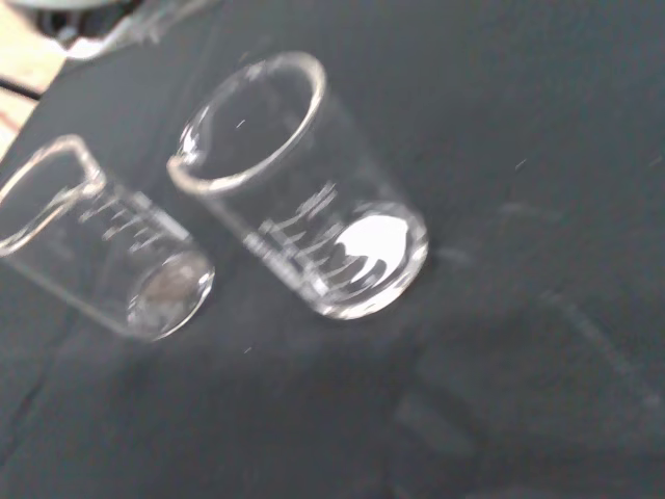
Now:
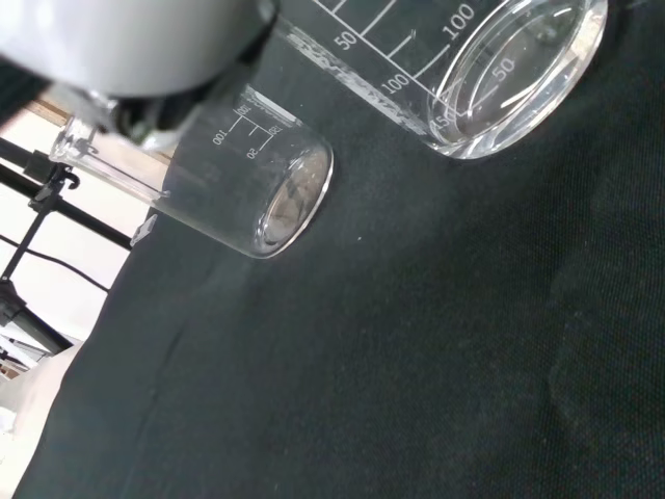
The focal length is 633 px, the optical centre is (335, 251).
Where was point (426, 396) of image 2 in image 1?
[308, 476]
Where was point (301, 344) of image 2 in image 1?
[192, 424]
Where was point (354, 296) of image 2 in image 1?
[243, 395]
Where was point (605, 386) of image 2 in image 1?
[420, 481]
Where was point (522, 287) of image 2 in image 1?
[373, 415]
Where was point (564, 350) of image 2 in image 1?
[398, 458]
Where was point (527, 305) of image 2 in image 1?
[376, 427]
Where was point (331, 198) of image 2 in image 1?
[212, 305]
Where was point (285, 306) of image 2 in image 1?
[170, 388]
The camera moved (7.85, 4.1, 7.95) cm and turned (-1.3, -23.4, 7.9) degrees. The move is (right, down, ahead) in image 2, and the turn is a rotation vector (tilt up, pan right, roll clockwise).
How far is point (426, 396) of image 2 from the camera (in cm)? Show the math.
In image 1: (308, 476)
Lens distortion: small
Without the rotation = (308, 476) rotated by (1.3, 23.4, -7.9) degrees = (610, 460)
Parallax in x = 610 − 426 = 184 px
Pixels from centre = 610 − 335 = 275 px
Depth = (focal length × move right − pixels from centre × move ahead) / parallax = (633 × 7.85 − 275 × 7.95) / 184 = (4969.05 − 2186.25) / 184 = 2782.8 / 184 = 15.1 cm
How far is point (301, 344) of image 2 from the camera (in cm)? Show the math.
In image 1: (192, 424)
Lens distortion: small
Without the rotation = (192, 424) rotated by (1.3, 23.4, -7.9) degrees = (478, 408)
Parallax in x = 478 − 301 = 177 px
Pixels from centre = 478 − 335 = 143 px
Depth = (focal length × move right − pixels from centre × move ahead) / parallax = (633 × 7.85 − 143 × 7.95) / 177 = (4969.05 − 1136.85) / 177 = 3832.2 / 177 = 21.7 cm
